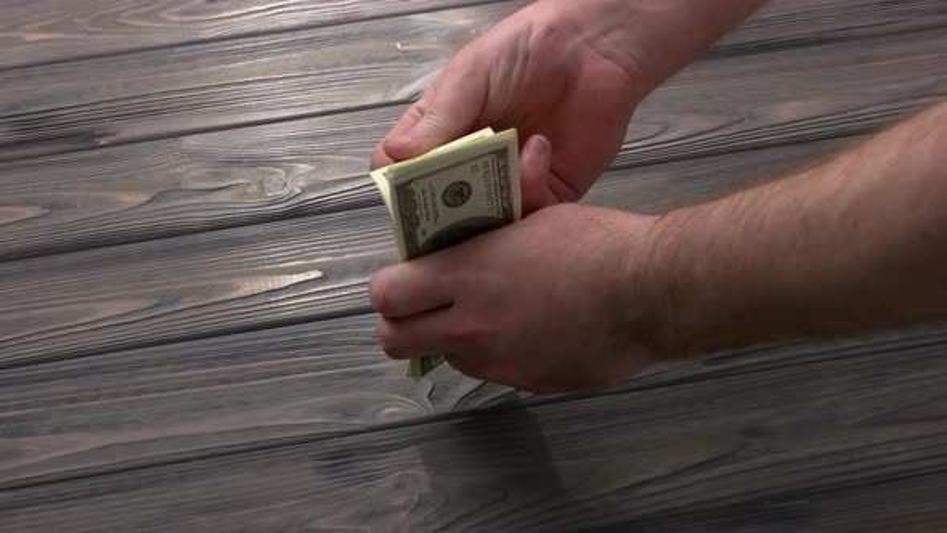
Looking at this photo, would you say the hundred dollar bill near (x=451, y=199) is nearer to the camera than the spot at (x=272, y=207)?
Yep

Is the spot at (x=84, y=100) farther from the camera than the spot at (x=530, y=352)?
Yep

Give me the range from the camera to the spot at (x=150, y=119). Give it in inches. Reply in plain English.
Roughly 36.6in.

